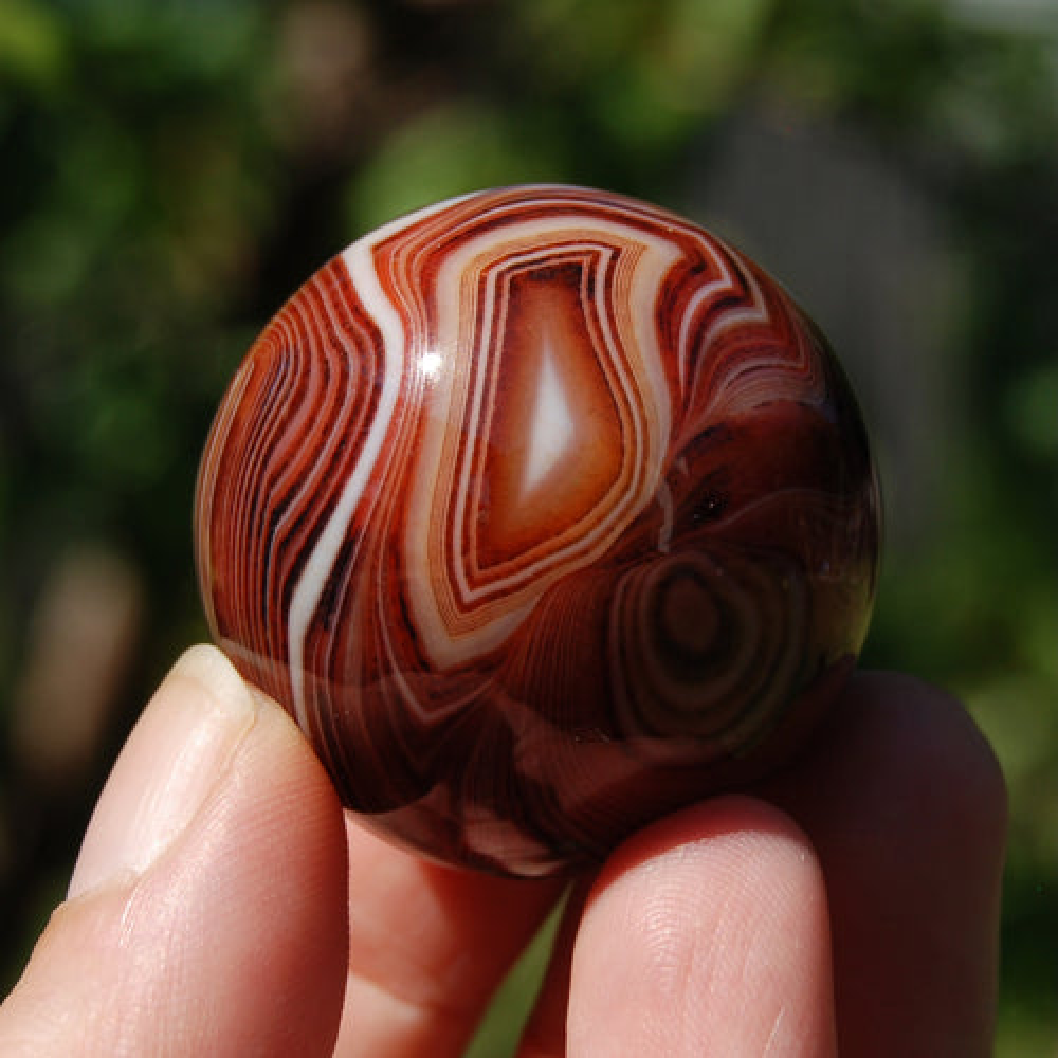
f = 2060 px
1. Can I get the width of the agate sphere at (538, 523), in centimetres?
Roughly 3.9 cm
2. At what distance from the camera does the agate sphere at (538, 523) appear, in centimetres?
Roughly 11.6 cm
